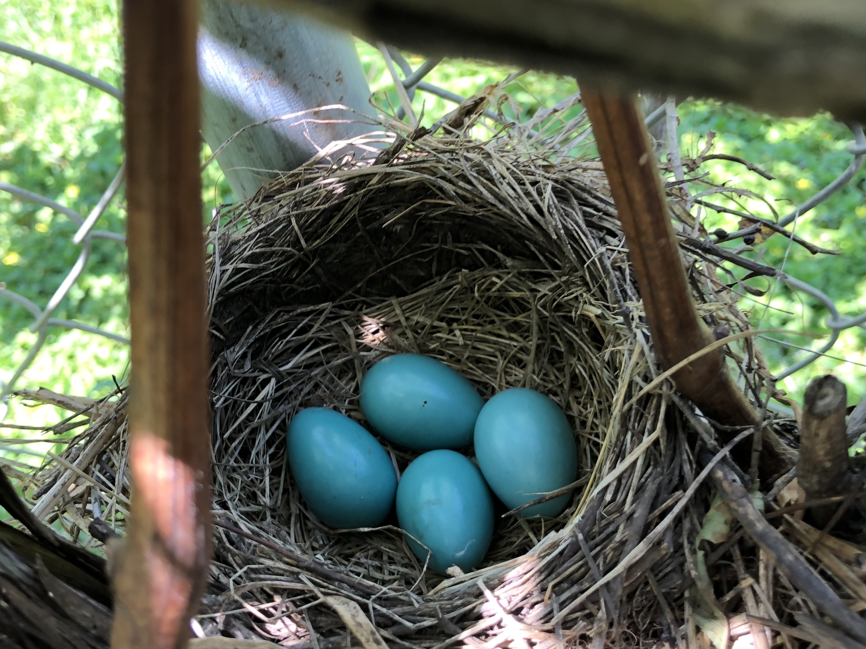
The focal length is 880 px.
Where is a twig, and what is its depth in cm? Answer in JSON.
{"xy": [768, 225], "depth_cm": 20.4}
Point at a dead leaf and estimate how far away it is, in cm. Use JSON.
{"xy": [716, 523], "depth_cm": 17.1}
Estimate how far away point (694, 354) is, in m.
0.164
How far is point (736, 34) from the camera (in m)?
0.089
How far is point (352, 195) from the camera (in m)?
0.250
